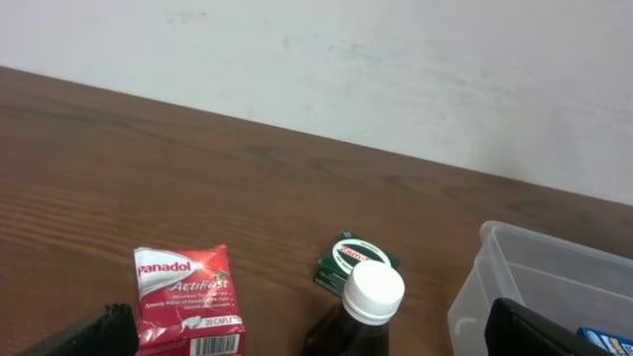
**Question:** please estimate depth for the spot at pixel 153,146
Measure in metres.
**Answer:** 0.468 metres

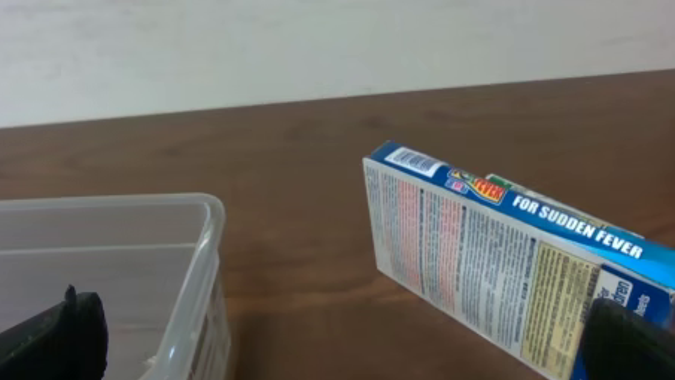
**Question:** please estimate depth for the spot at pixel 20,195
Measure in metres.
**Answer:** 0.468 metres

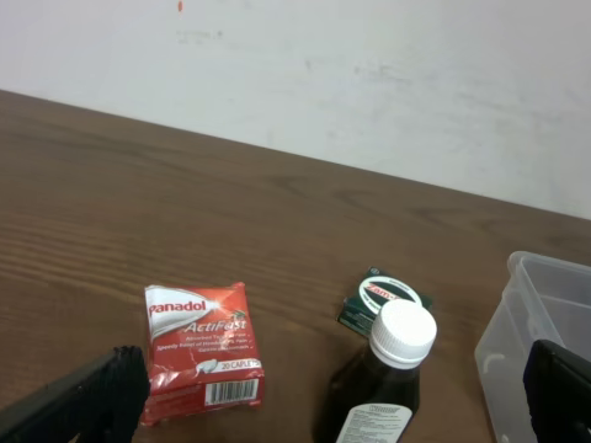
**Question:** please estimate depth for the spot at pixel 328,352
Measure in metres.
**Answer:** 0.311 metres

